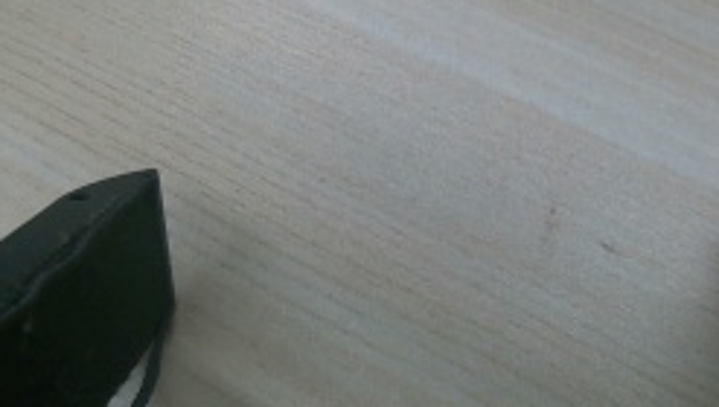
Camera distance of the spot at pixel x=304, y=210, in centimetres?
10.8 centimetres
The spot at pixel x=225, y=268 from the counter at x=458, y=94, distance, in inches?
2.0 inches
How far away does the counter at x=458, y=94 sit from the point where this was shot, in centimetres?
11.3 centimetres
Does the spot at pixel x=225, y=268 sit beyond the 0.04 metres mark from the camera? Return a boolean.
true
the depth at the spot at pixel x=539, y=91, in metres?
0.111 metres
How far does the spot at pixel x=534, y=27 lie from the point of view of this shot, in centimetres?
11.6 centimetres
